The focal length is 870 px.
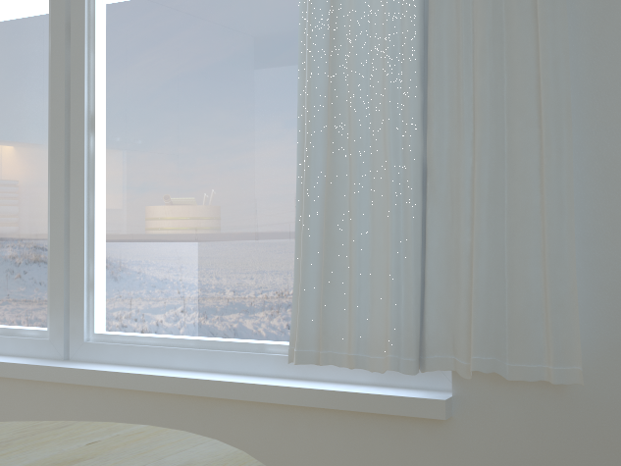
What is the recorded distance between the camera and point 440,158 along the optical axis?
2.12 meters

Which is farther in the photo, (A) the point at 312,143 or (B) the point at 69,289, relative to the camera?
(B) the point at 69,289

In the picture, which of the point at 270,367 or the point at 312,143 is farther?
the point at 270,367

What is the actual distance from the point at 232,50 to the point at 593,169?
1.16 m

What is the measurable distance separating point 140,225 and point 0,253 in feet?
2.09

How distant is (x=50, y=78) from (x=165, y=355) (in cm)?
104

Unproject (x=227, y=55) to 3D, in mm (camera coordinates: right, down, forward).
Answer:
(-255, -543, 2640)

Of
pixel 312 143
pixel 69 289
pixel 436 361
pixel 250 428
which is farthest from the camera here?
pixel 69 289

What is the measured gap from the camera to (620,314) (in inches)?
78.7

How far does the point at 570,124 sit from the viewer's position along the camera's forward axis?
6.51ft

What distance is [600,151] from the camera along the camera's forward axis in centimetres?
201

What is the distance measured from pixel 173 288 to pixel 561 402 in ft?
4.10

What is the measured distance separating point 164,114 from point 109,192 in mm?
333

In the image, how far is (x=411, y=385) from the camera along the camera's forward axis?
7.61 feet

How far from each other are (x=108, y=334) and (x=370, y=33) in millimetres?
1331

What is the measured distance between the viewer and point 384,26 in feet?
7.10

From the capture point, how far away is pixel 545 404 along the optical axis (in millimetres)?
2087

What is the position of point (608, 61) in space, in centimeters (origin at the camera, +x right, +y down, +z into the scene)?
(70, -40, 200)

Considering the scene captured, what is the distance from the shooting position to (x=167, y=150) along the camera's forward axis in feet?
9.04

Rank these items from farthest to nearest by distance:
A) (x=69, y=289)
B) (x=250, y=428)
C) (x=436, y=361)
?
(x=69, y=289), (x=250, y=428), (x=436, y=361)

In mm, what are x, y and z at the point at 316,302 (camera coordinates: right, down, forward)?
(16, 182, 2296)

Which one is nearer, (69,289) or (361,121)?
(361,121)

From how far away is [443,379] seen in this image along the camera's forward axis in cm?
228
